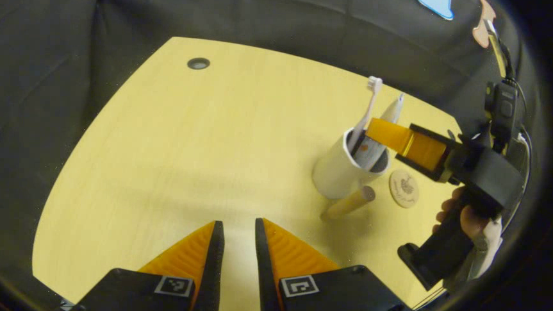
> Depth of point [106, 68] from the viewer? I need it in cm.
about 58 cm
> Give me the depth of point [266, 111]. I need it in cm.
about 40 cm
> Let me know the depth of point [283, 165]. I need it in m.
about 0.34 m
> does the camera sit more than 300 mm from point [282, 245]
no
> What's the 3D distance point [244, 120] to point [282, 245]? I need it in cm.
about 30 cm
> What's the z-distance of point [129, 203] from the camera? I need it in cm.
about 23 cm
